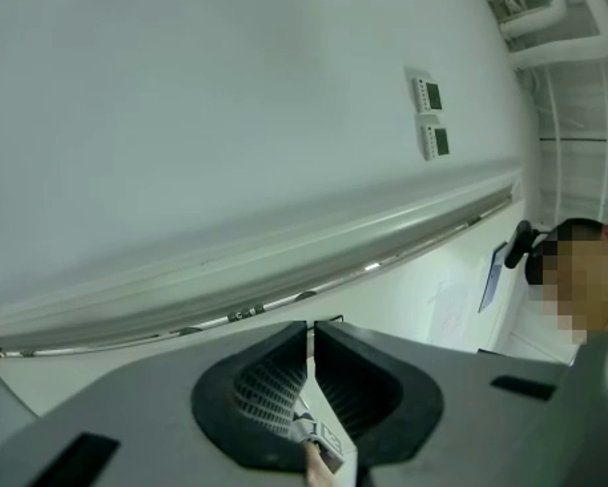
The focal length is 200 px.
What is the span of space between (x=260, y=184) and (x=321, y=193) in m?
0.103

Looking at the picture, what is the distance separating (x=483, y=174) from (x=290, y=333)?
0.665 metres

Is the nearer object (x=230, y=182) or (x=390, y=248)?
(x=230, y=182)

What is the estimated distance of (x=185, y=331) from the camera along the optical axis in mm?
305

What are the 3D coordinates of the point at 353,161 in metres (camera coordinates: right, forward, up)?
(0.087, 0.327, 0.144)

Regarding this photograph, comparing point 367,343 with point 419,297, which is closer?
point 367,343

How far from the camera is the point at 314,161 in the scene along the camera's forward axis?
1.014 ft

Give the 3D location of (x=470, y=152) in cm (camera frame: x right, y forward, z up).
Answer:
(44.7, 40.1, 23.4)

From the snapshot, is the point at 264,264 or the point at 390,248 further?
the point at 390,248

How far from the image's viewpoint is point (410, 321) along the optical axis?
459 millimetres

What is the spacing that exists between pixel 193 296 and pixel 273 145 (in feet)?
0.897

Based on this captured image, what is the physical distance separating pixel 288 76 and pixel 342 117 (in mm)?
116

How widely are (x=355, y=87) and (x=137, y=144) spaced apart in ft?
1.232

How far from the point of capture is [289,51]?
0.790 ft

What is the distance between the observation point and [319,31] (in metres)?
0.238

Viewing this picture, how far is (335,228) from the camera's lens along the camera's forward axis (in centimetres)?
34.0

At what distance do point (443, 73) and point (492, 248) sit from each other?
0.560 metres

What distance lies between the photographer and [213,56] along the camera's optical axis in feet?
0.708

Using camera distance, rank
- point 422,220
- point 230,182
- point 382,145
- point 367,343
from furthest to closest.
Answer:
point 422,220, point 382,145, point 230,182, point 367,343

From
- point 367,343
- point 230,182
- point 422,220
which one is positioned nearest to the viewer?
point 367,343

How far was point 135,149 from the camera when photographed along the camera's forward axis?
0.754 ft

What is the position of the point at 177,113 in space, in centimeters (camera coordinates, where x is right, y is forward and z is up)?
(-19.1, 23.2, 18.5)

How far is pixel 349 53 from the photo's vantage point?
0.864ft
